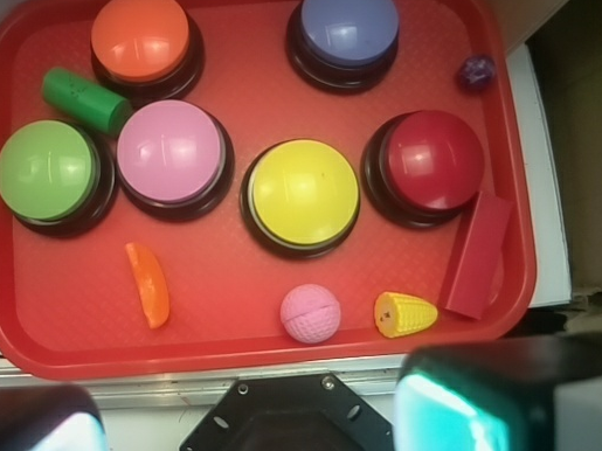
Question: The pink button located at column 171, row 148 needs to end up where the red plastic tray located at column 64, row 317 is; how far left/right, up/down and forward/back should it go by the camera's axes? In inches, please. Positive means left and down and forward. Format: JSON
Answer: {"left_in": 3.4, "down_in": 4.6, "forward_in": 1.1}

Question: Is the pink button narrower than a width of 2 inches? Format: JSON
Answer: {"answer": false}

